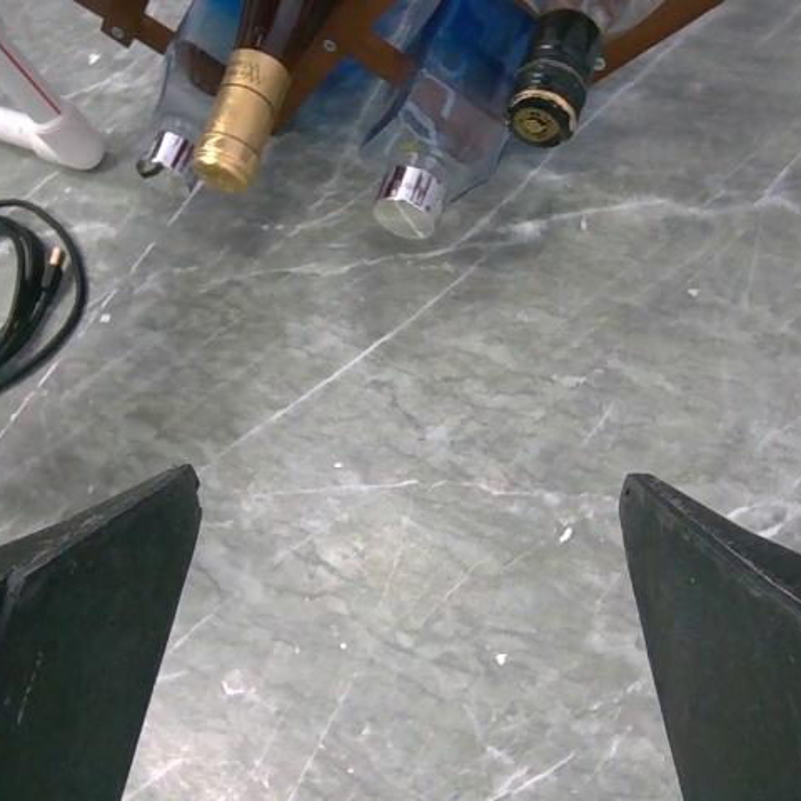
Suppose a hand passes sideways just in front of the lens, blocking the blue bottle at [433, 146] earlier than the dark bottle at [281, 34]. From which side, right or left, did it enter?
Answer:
Right.
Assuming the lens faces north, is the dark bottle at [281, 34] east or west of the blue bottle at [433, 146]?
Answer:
West.
